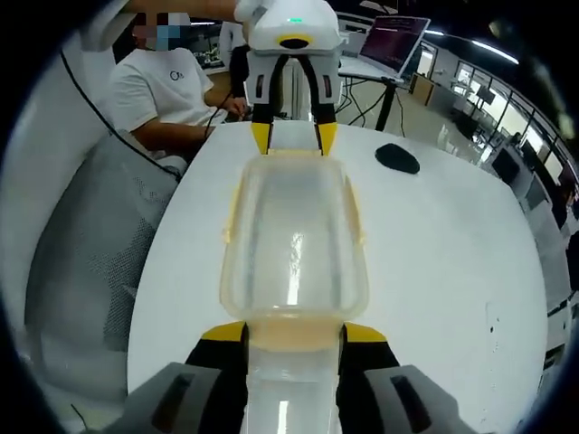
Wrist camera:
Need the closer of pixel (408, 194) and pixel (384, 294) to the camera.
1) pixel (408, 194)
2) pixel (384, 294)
2) pixel (384, 294)
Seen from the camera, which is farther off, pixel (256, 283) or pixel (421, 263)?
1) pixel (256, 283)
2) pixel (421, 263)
2) pixel (421, 263)
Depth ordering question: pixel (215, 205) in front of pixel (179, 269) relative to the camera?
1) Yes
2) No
2) No
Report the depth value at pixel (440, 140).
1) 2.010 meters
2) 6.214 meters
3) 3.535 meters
1) 2.010 meters
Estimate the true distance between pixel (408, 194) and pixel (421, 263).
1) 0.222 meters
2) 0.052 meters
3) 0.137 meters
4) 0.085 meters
3) 0.137 meters
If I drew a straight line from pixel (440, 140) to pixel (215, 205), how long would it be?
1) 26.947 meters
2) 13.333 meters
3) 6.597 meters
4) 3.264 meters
4) 3.264 meters
